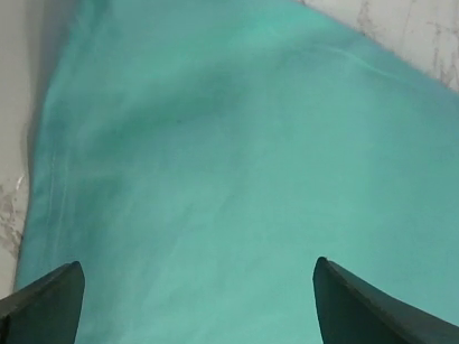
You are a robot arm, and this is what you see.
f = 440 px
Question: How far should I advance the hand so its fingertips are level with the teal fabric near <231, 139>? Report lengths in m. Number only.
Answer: 0.115

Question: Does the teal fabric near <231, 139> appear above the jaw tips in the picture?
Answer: yep

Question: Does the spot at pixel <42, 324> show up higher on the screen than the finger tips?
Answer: nope

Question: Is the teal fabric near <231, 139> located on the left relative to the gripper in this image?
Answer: nope

